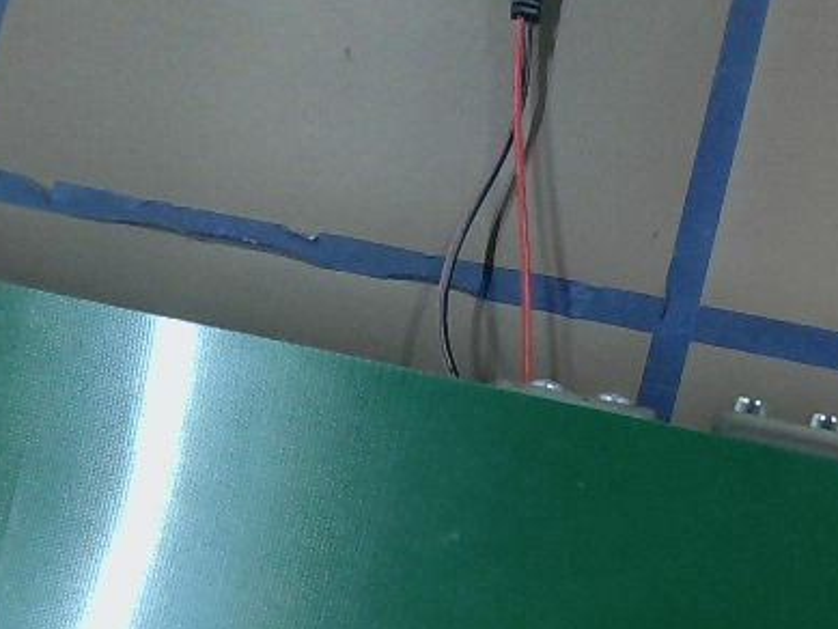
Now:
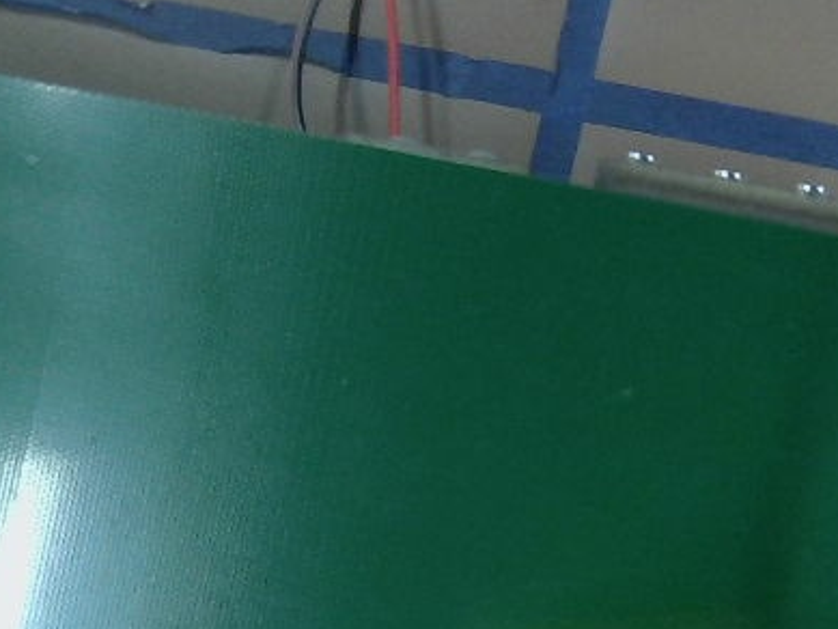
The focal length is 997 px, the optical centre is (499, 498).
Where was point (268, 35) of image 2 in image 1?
[416, 264]
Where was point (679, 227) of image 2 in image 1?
[784, 469]
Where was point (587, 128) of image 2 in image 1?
[693, 346]
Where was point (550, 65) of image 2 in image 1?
[661, 293]
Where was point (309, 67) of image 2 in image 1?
[452, 292]
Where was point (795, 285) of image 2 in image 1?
out of view
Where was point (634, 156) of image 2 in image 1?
[735, 372]
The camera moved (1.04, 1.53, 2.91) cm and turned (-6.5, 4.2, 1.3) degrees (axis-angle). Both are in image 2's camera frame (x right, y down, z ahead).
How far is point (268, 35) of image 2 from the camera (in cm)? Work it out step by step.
In image 1: (416, 264)
Lens distortion: small
Without the rotation = (416, 264) rotated by (6.5, -4.2, -1.3) degrees = (331, 141)
Shift in y = 141 - 35 = 106 px
Pixels from centre = 141 - 498 = -357 px
Depth = (focal length × move down - pixels from centre × move ahead) / shift = (997 × 1.53 - (-357) × 2.91) / 106 = (1525.41 - (-1038.87)) / 106 = 2564.28 / 106 = 24.2 cm
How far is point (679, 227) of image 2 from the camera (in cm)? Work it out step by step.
In image 1: (784, 469)
Lens distortion: small
Without the rotation = (784, 469) rotated by (6.5, -4.2, -1.3) degrees = (707, 351)
Shift in y = 351 - 227 = 124 px
Pixels from centre = 351 - 498 = -147 px
Depth = (focal length × move down - pixels from centre × move ahead) / shift = (997 × 1.53 - (-147) × 2.91) / 124 = (1525.41 - (-427.77)) / 124 = 1953.18 / 124 = 15.8 cm
